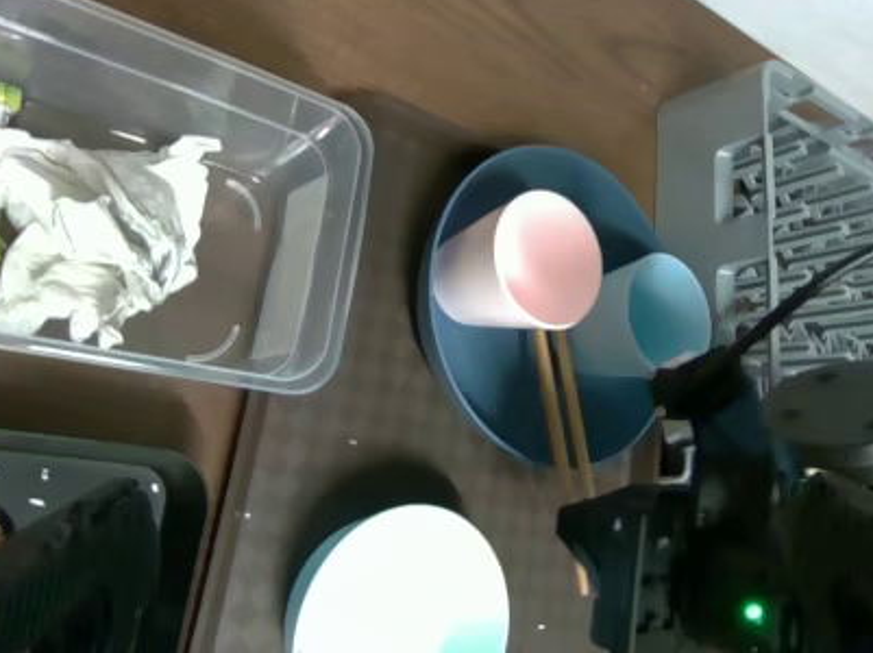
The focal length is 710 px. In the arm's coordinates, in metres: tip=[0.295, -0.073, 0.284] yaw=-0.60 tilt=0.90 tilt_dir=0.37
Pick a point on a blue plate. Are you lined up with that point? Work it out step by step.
Blue plate: pixel (484, 362)
Where the gripper would land if lowered vertically: (101, 458)
Gap right in the picture ≈ 0.213 m
Gap up in the picture ≈ 0.059 m
Picture right, in the arm's axes = (cos(yaw), sin(yaw)) = (cos(-0.60), sin(-0.60)) = (0.825, -0.565)
Picture up, in the arm's axes = (-sin(yaw), cos(yaw)) = (0.565, 0.825)
Move = gap right * picture right + gap up * picture up = 0.213 * (0.825, -0.565) + 0.059 * (0.565, 0.825) = (0.209, -0.072) m
Target = tip + move = (0.295, -0.073) + (0.209, -0.072) = (0.504, -0.145) m
Length of the move = sqrt(0.209^2 + (-0.072)^2) = 0.221 m
Lined up (within 0.02 m)? 0.221 >= 0.02, so no
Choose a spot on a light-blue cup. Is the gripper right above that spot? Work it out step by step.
Light-blue cup: pixel (643, 329)
Where the gripper would land if lowered vertically: (101, 458)
Gap right in the picture ≈ 0.295 m
Gap up in the picture ≈ 0.081 m
Picture right, in the arm's axes = (cos(yaw), sin(yaw)) = (cos(-0.60), sin(-0.60)) = (0.825, -0.565)
Picture up, in the arm's axes = (-sin(yaw), cos(yaw)) = (0.565, 0.825)
Move = gap right * picture right + gap up * picture up = 0.295 * (0.825, -0.565) + 0.081 * (0.565, 0.825) = (0.289, -0.100) m
Target = tip + move = (0.295, -0.073) + (0.289, -0.100) = (0.584, -0.173) m
Length of the move = sqrt(0.289^2 + (-0.100)^2) = 0.306 m
Lined up (within 0.02 m)? 0.306 >= 0.02, so no
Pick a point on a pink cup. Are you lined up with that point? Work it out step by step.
Pink cup: pixel (517, 281)
Where the gripper would land if lowered vertically: (101, 458)
Gap right in the picture ≈ 0.176 m
Gap up in the picture ≈ 0.092 m
Picture right, in the arm's axes = (cos(yaw), sin(yaw)) = (cos(-0.60), sin(-0.60)) = (0.825, -0.565)
Picture up, in the arm's axes = (-sin(yaw), cos(yaw)) = (0.565, 0.825)
Move = gap right * picture right + gap up * picture up = 0.176 * (0.825, -0.565) + 0.092 * (0.565, 0.825) = (0.197, -0.024) m
Target = tip + move = (0.295, -0.073) + (0.197, -0.024) = (0.492, -0.097) m
Length of the move = sqrt(0.197^2 + (-0.024)^2) = 0.198 m
Lined up (within 0.02 m)? 0.198 >= 0.02, so no
